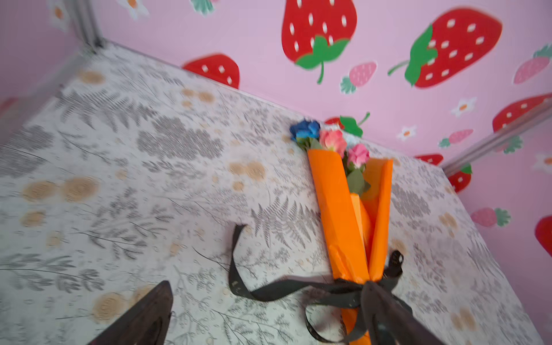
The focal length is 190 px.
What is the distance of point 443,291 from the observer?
42.7 centimetres

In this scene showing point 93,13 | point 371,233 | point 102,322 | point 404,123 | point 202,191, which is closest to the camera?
point 102,322

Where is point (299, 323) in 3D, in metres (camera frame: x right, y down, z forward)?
(0.046, 0.200, 0.289)

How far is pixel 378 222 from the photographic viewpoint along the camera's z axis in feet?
1.182

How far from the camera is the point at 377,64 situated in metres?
0.500

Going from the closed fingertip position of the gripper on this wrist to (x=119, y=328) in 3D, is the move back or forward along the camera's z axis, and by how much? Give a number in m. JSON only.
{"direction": "back", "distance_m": 0.029}

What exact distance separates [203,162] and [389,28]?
502 millimetres

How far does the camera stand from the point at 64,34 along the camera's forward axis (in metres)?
0.410

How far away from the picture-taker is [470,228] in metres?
0.603

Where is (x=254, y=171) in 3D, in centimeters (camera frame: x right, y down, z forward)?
(-2.9, -1.8, 40.5)

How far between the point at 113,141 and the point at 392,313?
41.8 centimetres

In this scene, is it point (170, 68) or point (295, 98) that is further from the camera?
point (295, 98)

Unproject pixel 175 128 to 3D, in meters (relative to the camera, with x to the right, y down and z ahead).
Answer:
(-0.188, -0.098, 0.389)

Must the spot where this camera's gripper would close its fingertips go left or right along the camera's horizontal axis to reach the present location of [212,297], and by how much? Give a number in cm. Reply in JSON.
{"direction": "left", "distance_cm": 7.7}

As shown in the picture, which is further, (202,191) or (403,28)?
(403,28)

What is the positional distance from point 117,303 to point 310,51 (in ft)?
1.905

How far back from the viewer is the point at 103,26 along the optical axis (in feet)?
1.483

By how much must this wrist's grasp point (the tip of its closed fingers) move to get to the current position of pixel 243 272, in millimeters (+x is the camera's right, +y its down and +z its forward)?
(-38, 81, 204)

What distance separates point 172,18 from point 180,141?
28.4cm

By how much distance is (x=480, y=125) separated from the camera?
2.053ft

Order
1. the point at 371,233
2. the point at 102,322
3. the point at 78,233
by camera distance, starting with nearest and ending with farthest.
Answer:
the point at 102,322 < the point at 78,233 < the point at 371,233

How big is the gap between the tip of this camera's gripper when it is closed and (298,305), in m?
0.250

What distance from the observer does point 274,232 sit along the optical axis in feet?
1.152

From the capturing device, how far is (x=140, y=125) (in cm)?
36.4

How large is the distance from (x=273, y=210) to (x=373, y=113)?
470 millimetres

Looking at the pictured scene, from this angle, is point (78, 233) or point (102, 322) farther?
point (78, 233)

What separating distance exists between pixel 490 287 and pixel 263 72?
784 millimetres
